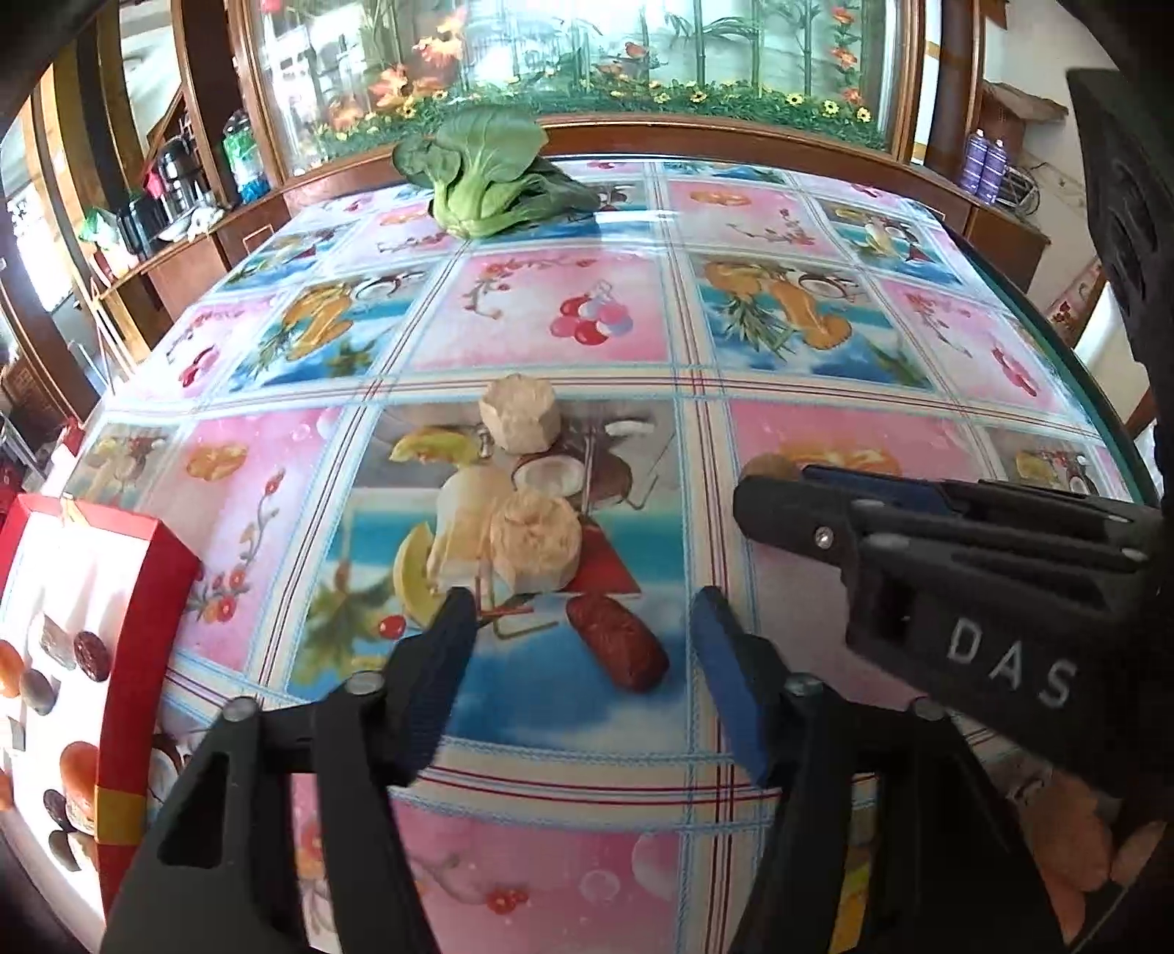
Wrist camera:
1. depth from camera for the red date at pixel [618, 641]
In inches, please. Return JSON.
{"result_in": 4.5}
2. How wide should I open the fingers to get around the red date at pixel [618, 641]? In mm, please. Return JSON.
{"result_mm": 16}
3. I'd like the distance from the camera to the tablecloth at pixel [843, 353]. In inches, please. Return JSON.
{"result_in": 7.4}
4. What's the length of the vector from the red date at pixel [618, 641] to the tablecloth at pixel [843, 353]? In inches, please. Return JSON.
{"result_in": 6.9}
